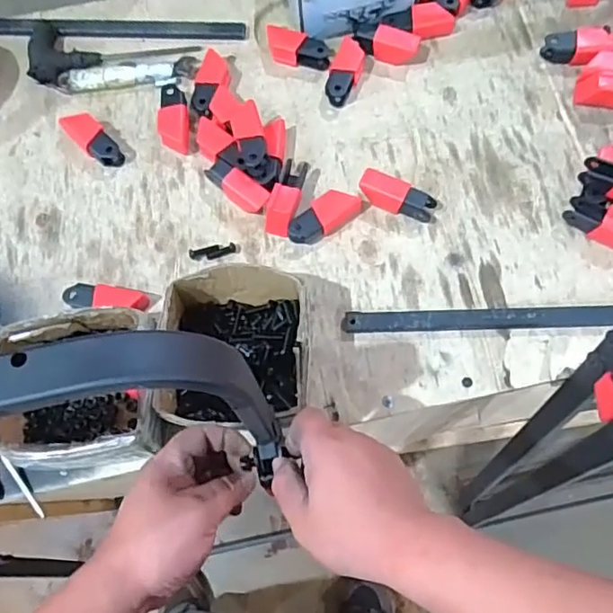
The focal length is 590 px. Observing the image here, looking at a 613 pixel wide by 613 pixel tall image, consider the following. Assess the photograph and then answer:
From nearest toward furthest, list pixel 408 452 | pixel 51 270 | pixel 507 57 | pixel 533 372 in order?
pixel 533 372 < pixel 51 270 < pixel 507 57 < pixel 408 452

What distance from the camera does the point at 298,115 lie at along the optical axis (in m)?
0.733

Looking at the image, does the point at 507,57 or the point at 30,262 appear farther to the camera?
the point at 507,57

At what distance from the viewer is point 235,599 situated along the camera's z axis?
1.216 m

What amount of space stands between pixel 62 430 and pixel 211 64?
46.8cm

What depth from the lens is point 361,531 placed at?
372 mm

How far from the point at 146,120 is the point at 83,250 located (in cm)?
18.5

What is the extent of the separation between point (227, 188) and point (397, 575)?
1.478 ft

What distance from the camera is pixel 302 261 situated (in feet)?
2.167

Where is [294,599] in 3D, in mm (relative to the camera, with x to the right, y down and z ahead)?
(-25, 613, 1227)

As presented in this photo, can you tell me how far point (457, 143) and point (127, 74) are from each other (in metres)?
0.422

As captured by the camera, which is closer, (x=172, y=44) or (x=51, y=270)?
(x=51, y=270)

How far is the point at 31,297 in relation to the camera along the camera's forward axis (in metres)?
0.662

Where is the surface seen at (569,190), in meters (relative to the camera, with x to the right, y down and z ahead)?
(0.306, -0.136, 0.684)

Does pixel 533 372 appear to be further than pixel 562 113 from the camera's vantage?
No

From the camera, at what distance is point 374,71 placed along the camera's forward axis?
0.760m

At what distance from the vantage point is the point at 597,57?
73.6 centimetres

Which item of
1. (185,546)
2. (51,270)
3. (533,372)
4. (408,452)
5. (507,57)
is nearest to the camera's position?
(185,546)

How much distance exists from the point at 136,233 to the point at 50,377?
401mm

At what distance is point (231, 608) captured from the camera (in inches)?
46.94

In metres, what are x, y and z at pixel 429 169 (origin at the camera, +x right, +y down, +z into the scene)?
(0.146, -0.164, 0.701)

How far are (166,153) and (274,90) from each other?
160 millimetres

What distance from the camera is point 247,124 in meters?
0.664
